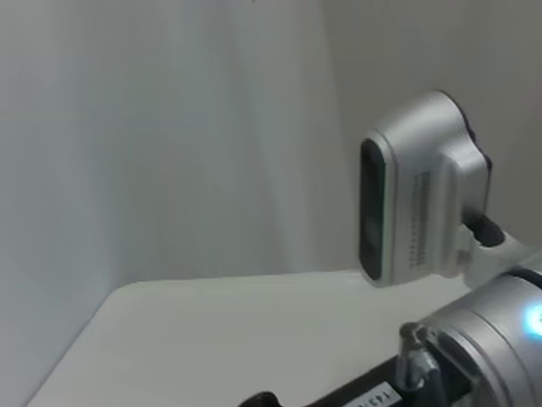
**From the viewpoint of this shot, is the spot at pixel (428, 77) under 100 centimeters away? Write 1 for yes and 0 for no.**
0

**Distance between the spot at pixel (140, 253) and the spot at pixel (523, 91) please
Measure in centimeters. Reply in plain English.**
I'd say 75.0 centimeters.

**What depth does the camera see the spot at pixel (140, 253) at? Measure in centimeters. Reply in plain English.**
The camera is 86.8 centimeters from the spot at pixel (140, 253).

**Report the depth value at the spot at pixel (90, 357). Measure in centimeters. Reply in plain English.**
Roughly 77.2 centimeters.

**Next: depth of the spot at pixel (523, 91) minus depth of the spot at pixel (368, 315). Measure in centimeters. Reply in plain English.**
Just about 66.6 centimeters.

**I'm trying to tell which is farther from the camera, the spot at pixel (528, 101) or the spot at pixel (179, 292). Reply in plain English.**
The spot at pixel (528, 101) is further away.

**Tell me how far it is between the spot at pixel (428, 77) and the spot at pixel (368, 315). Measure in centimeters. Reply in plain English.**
77.1 centimeters

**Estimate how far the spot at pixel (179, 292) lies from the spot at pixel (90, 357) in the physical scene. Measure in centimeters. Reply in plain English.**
It comes to 11.0 centimeters.

